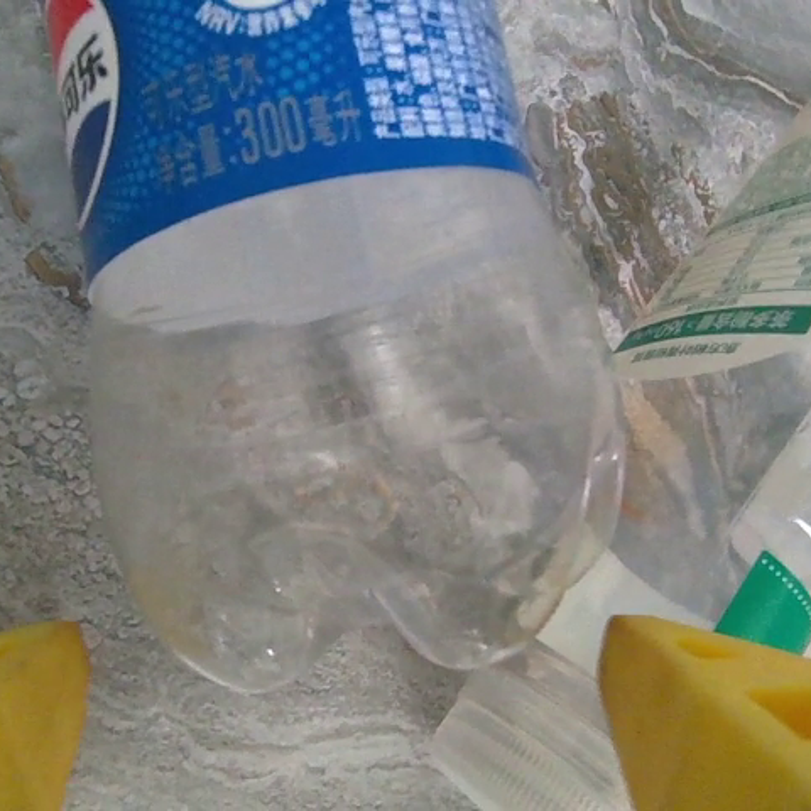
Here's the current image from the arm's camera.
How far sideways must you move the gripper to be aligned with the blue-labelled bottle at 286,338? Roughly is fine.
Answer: Left: 5 millimetres
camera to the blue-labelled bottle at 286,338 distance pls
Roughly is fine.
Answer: 64 millimetres
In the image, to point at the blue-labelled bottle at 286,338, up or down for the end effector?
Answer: Up
